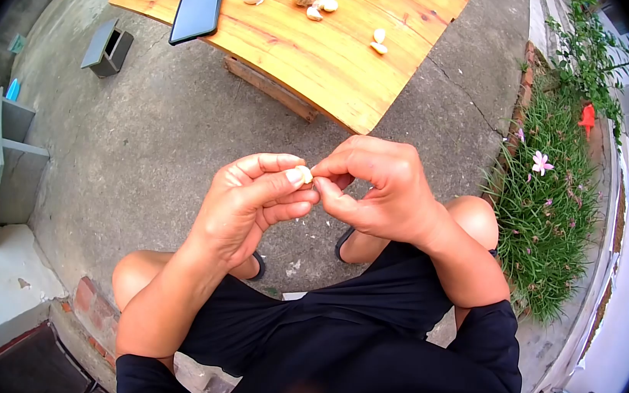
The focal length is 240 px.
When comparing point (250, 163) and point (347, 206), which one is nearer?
point (347, 206)

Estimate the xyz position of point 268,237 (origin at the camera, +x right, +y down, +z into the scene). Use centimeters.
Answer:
(-15.2, 13.6, 77.1)

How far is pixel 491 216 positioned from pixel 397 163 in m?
0.287

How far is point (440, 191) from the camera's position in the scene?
32.37 inches

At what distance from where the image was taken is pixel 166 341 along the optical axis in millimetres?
211

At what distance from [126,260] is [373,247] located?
1.863 feet

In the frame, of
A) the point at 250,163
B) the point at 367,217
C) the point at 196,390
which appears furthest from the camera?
the point at 196,390

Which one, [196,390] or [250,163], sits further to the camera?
[196,390]

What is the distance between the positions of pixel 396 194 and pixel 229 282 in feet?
1.188

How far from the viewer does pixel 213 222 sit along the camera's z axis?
0.197 meters

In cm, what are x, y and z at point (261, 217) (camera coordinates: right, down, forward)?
(-5.9, 2.3, 26.1)

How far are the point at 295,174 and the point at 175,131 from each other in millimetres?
733

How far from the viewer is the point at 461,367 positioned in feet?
0.580

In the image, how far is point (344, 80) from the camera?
0.267 metres

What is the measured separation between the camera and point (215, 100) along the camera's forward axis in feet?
2.492

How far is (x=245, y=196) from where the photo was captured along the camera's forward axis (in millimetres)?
203

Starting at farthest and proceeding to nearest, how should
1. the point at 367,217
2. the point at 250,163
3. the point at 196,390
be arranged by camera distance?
the point at 196,390, the point at 250,163, the point at 367,217

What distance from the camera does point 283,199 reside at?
0.846 feet

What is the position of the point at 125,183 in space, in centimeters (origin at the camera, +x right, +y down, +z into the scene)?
(-74.0, -6.0, 70.7)

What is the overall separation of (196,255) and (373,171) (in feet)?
0.588

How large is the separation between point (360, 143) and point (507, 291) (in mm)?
321

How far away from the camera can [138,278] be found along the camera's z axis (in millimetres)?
267

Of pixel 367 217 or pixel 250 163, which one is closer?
pixel 367 217
